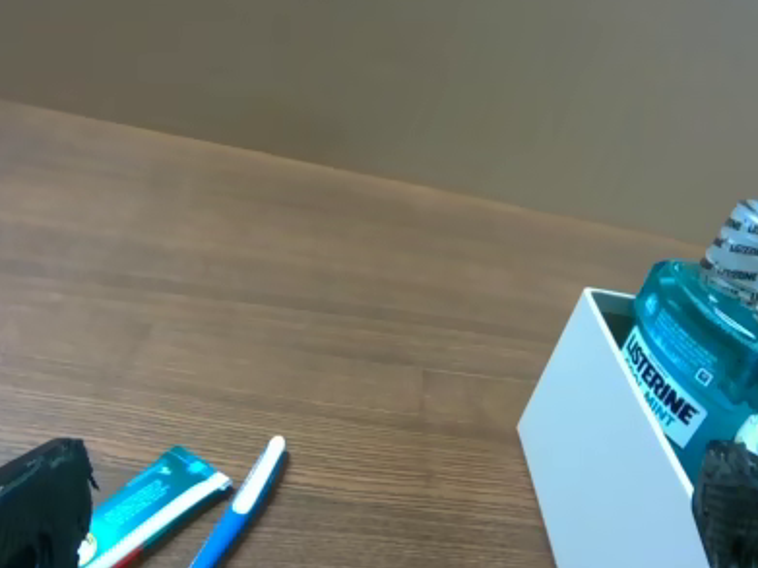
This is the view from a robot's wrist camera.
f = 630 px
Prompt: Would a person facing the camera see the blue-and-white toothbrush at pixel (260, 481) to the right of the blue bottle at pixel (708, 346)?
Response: yes

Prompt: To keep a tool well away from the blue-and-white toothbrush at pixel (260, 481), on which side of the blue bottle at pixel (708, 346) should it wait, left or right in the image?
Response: right

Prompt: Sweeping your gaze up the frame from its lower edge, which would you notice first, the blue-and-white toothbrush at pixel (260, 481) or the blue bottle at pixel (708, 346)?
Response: the blue-and-white toothbrush

